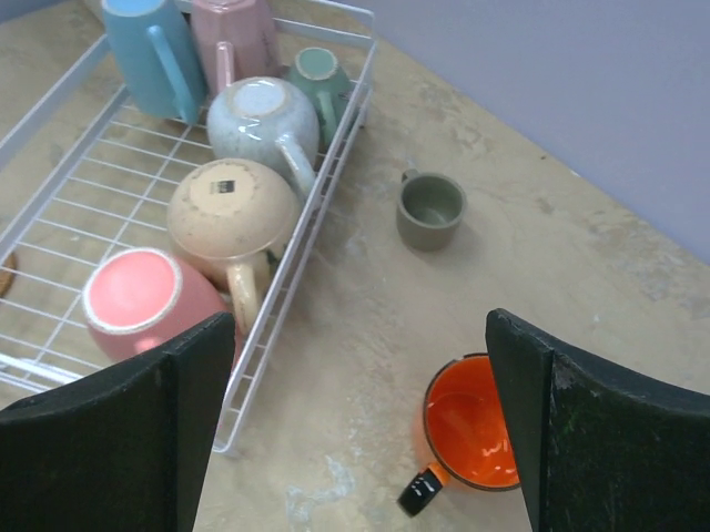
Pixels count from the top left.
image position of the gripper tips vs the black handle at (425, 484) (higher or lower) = higher
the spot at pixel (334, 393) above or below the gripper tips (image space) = below
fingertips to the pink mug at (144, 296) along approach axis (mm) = 64
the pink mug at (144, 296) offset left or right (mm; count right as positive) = -124
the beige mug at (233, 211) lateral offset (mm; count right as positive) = -87
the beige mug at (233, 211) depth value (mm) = 296
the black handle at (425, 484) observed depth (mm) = 273
